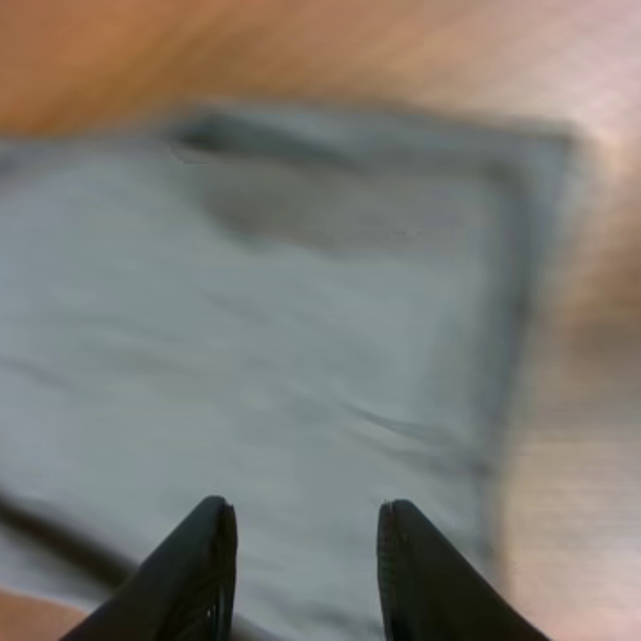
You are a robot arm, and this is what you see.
Q: how far are the fingertips from the grey cloth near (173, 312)?
[A] 20.2 centimetres
[B] 59.1 centimetres
[C] 11.8 centimetres
[D] 34.6 centimetres
A

